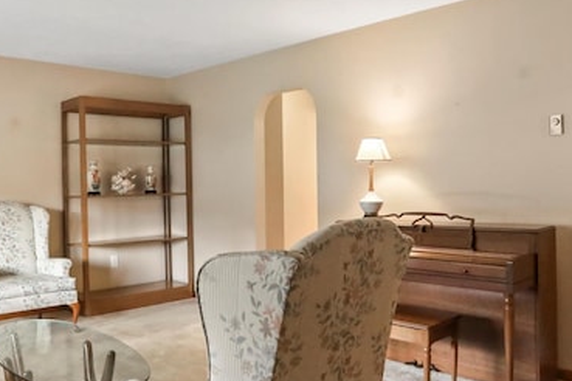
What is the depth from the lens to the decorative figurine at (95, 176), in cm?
530.5
